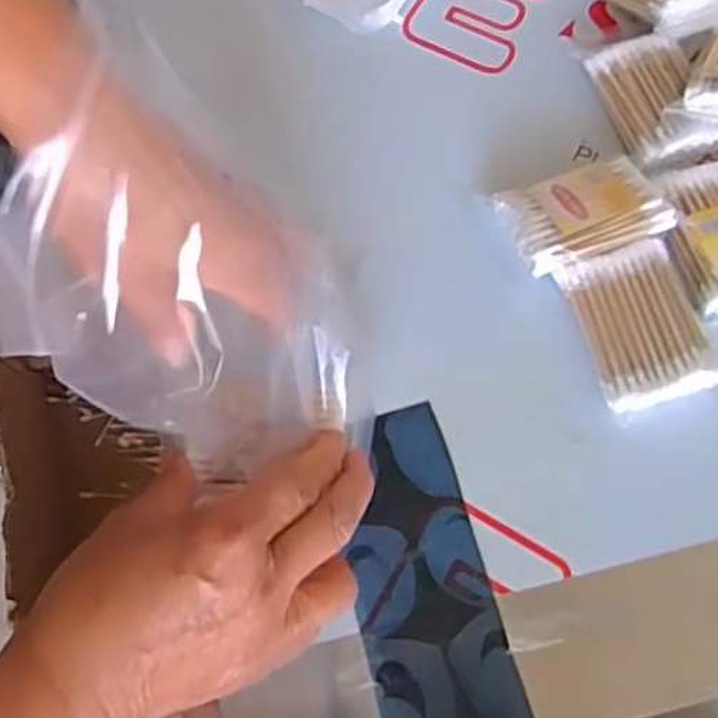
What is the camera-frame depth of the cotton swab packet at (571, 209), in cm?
41.4
